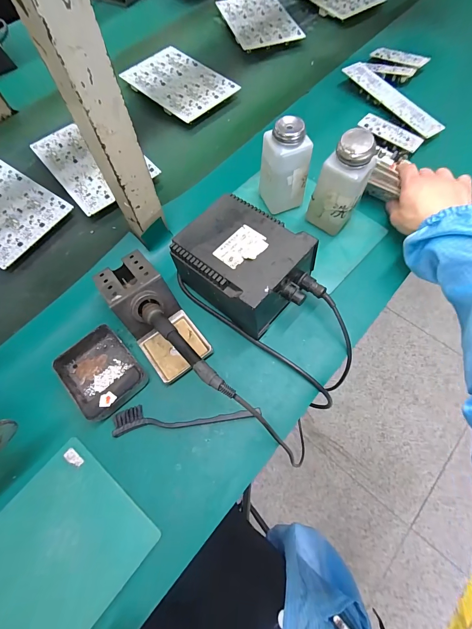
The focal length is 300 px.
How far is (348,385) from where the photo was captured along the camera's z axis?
1.067 metres

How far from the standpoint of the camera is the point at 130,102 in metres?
0.571

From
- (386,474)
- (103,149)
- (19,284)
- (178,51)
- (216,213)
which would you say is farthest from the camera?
(386,474)

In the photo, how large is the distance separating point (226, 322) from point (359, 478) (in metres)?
0.847

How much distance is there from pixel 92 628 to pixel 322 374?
13.06 inches

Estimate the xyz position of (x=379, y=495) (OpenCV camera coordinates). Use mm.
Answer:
(441, 558, 925)

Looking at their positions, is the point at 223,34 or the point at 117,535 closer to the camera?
the point at 117,535

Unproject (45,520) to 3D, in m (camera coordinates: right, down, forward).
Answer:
(-0.198, 0.214, 0.311)

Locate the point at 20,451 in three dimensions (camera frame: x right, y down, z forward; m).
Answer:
(-0.247, 0.157, 0.344)

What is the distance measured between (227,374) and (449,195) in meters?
0.353

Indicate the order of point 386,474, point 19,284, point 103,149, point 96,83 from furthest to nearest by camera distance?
1. point 386,474
2. point 19,284
3. point 103,149
4. point 96,83

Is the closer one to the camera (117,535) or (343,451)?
(117,535)

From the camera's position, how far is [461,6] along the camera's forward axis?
0.626 m

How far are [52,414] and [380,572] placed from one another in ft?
3.276

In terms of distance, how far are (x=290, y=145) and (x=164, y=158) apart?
0.251m

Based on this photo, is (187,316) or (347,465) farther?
(347,465)

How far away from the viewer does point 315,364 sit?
1.214 feet

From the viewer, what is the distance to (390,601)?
2.672ft

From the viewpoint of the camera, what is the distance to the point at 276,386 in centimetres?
36.0

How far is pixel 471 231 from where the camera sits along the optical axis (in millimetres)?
309

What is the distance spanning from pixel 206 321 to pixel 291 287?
0.393 ft

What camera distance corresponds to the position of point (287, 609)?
15.57 inches

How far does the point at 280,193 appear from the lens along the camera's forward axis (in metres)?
0.420
